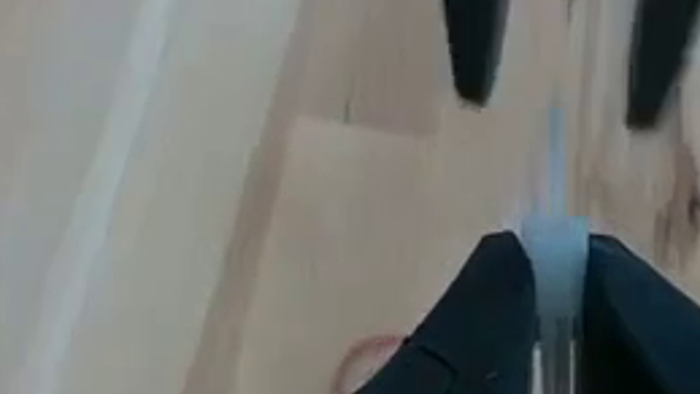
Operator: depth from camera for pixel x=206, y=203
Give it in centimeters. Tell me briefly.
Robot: Estimated at 26.1 centimeters.
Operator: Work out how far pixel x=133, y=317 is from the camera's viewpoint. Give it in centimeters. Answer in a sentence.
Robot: The camera is 24.9 centimeters from pixel x=133, y=317.
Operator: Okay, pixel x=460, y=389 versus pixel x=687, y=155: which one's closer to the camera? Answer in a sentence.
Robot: Pixel x=460, y=389 is nearer the lens.
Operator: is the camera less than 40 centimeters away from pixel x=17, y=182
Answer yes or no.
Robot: Yes.
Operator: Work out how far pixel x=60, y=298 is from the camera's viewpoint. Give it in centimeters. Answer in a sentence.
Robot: It's 25.1 centimeters away.
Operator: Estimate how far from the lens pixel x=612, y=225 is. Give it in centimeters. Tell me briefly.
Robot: Approximately 25.9 centimeters.
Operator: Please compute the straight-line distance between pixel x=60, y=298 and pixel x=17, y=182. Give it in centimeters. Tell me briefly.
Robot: Around 3.8 centimeters.
